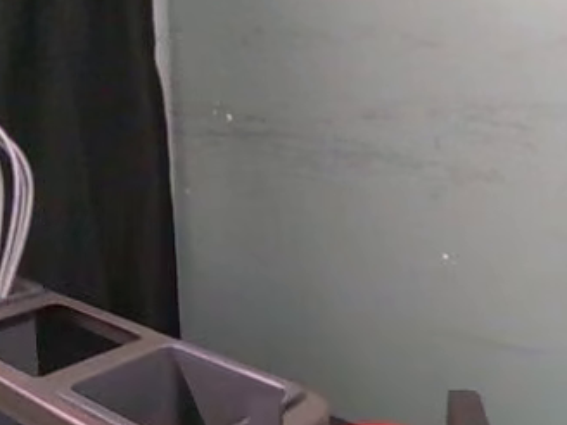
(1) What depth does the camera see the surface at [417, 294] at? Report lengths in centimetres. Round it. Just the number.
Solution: 80
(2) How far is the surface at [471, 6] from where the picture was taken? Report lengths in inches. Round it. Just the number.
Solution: 27
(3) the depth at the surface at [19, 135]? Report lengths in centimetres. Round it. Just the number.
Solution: 90
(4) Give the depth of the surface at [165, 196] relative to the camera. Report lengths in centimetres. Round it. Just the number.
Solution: 98
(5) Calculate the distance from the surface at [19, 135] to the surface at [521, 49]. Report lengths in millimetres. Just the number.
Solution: 633
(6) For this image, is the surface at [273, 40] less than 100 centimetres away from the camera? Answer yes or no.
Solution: yes
